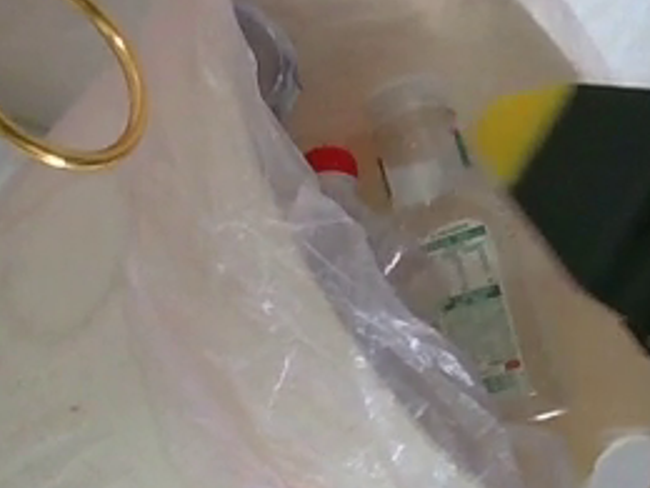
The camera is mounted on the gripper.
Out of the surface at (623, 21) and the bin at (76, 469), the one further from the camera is the surface at (623, 21).
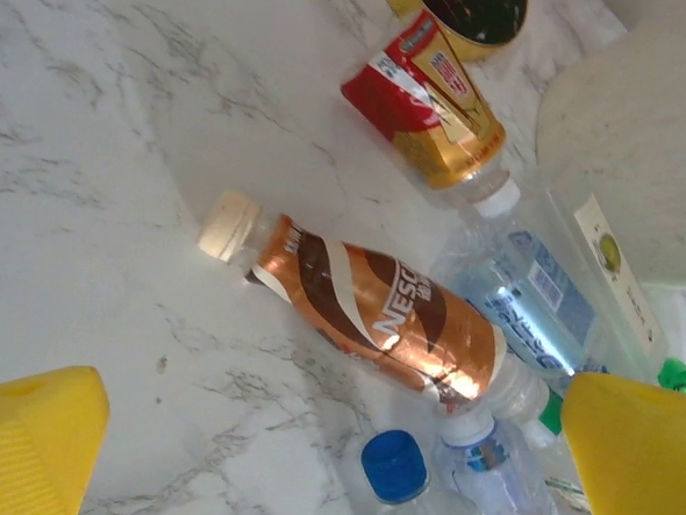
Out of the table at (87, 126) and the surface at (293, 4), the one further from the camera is the surface at (293, 4).
